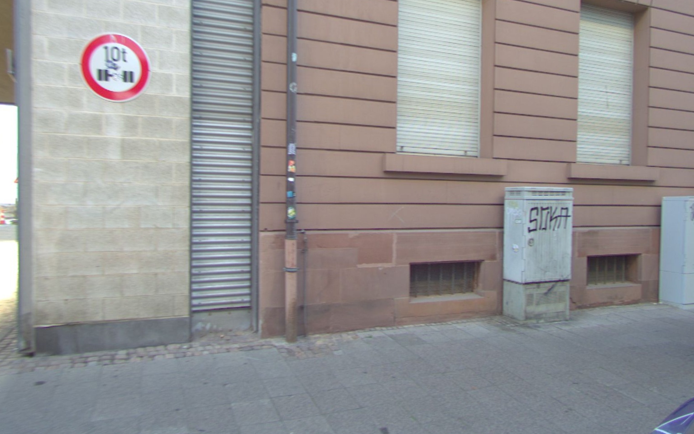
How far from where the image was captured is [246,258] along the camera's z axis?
4.63m

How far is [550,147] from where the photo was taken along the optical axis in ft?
19.4

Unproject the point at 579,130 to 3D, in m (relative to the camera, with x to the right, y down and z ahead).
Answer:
(3.05, -1.11, 6.19)

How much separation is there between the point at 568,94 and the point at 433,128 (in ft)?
6.25

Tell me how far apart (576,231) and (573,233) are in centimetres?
54

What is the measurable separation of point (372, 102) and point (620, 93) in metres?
4.11

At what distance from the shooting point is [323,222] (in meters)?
4.68

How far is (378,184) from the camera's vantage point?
16.2ft

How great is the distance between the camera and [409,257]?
508cm

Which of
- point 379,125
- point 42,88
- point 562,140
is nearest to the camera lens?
point 42,88

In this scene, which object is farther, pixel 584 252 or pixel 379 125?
pixel 584 252

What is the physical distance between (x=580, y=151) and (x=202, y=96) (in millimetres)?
5112

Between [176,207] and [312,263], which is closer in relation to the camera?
[176,207]

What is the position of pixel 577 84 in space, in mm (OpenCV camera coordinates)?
(3147, -1760, 6427)

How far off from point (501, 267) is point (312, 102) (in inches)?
118

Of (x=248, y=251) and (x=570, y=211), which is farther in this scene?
(x=570, y=211)

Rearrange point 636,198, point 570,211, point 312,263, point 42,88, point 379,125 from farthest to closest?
1. point 636,198
2. point 570,211
3. point 379,125
4. point 312,263
5. point 42,88

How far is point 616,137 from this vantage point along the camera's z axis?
675cm

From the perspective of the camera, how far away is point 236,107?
449 cm

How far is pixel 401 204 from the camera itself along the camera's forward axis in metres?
5.07

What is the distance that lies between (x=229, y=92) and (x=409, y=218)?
234 centimetres

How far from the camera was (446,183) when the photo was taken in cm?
530

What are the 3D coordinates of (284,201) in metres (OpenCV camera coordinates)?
(-0.65, -0.15, 4.53)
